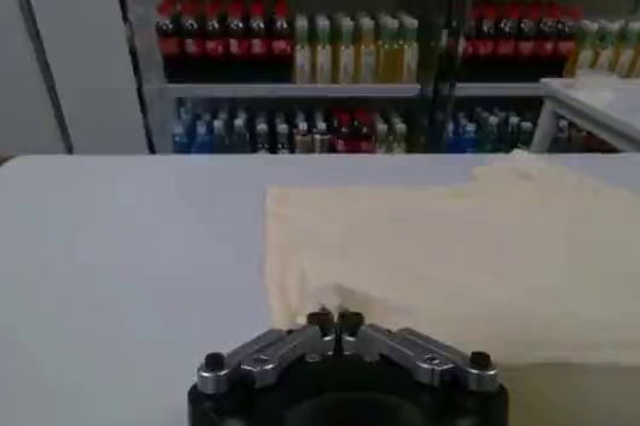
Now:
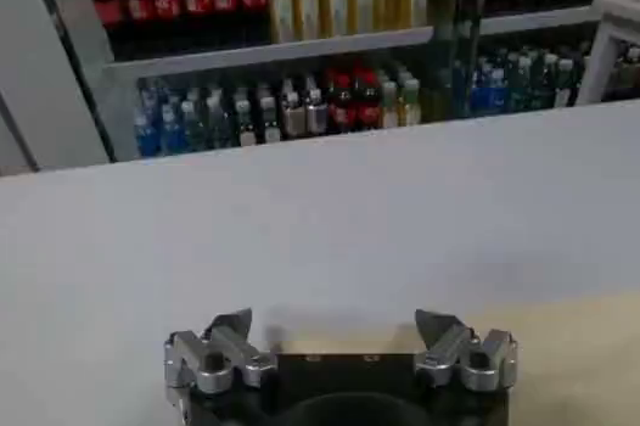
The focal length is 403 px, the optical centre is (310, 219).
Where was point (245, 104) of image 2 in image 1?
[264, 127]
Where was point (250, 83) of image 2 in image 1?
[270, 112]
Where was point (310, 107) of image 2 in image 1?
[317, 136]
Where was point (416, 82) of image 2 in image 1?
[404, 126]
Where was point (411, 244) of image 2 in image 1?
[356, 212]
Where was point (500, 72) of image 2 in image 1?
[473, 126]
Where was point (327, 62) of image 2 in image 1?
[334, 103]
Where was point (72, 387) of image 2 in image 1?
[184, 248]
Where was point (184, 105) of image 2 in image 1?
[215, 122]
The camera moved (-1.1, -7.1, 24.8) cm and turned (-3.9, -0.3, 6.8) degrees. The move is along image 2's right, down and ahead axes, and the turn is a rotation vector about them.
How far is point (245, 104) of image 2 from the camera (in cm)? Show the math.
Same point in image 1: (264, 127)
Lens distortion: small
Corrected for the turn = (264, 127) rotated by (3.9, 0.3, -6.8) degrees = (253, 104)
Parallax in x = 253 - 245 = 8 px, too small to triangulate
Depth by eye ≈ 114.5 cm
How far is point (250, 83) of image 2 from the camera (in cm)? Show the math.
Same point in image 1: (270, 112)
Lens distortion: small
Corrected for the turn = (270, 112) rotated by (3.9, 0.3, -6.8) degrees = (257, 88)
Parallax in x = 257 - 250 = 7 px, too small to triangulate
Depth by eye ≈ 127.2 cm
